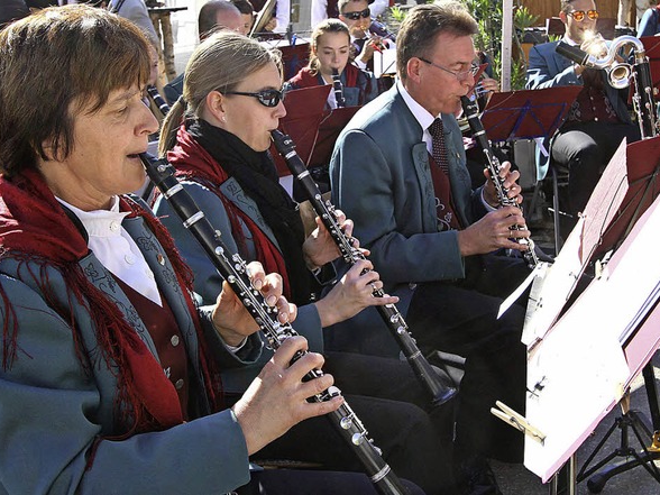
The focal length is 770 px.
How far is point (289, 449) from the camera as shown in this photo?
223 centimetres

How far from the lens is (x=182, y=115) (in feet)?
9.33

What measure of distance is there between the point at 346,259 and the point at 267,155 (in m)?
0.49

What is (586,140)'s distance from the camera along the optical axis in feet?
17.1

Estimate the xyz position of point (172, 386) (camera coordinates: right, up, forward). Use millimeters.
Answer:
(-331, -292, 1611)

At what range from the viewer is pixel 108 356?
1505mm

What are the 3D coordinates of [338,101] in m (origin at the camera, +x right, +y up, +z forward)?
(0.06, 1.07, 5.60)

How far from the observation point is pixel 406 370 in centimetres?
259

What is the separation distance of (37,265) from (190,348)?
505 millimetres

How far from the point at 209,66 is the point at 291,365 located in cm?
152

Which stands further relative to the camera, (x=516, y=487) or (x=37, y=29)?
(x=516, y=487)

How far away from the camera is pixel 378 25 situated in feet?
25.7

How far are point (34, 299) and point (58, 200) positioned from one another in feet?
0.91

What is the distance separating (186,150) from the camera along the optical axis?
2603 mm

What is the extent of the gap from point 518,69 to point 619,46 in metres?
3.16

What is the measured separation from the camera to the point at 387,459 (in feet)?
7.31

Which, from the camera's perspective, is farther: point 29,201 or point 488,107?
point 488,107

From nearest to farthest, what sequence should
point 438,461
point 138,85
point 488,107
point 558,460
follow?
point 558,460
point 138,85
point 438,461
point 488,107

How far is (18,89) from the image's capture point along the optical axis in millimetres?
1491

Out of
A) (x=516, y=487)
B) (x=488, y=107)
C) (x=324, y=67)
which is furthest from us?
(x=324, y=67)

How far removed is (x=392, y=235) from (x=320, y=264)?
377 mm

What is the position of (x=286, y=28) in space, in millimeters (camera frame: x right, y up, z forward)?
(-465, 2358, 8261)
